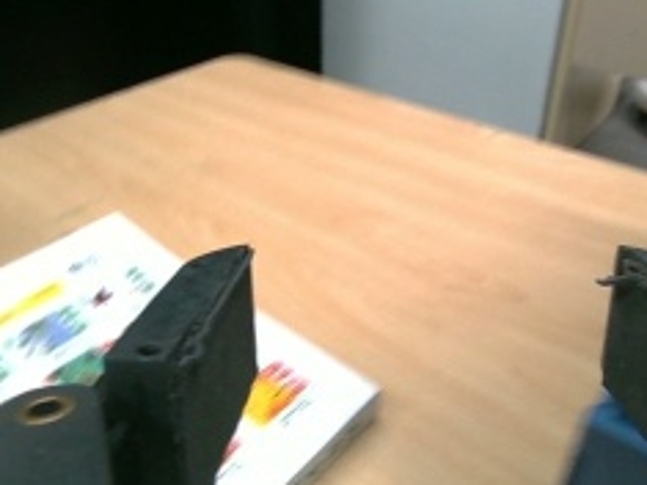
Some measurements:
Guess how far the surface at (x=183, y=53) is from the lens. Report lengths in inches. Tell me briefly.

It's about 69.1 inches away.

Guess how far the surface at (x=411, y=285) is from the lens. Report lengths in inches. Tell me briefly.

It's about 12.7 inches away.

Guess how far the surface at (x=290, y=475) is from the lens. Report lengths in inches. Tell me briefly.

It's about 8.4 inches away.

